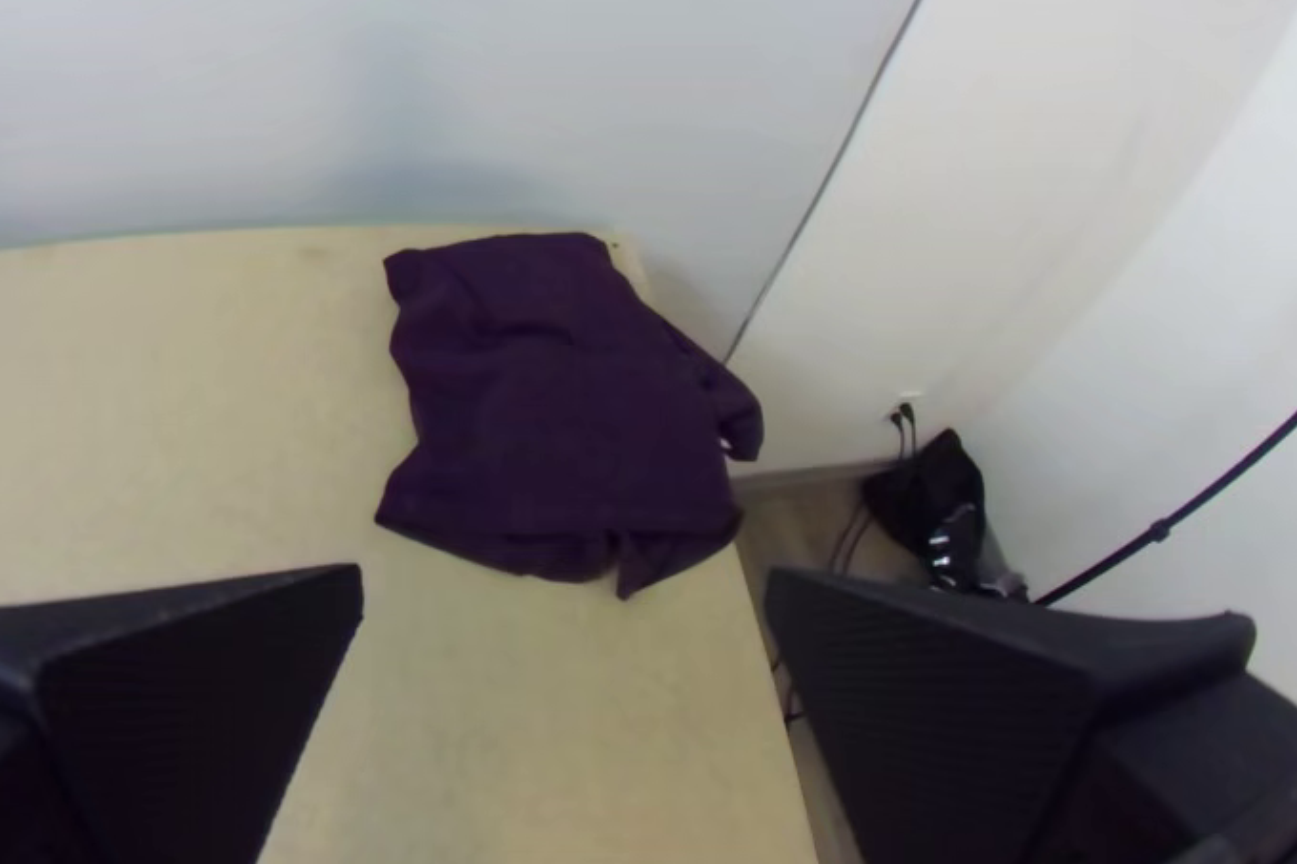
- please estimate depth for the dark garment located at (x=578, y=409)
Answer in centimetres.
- About 45.5 cm.
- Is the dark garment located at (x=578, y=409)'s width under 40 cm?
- Yes.
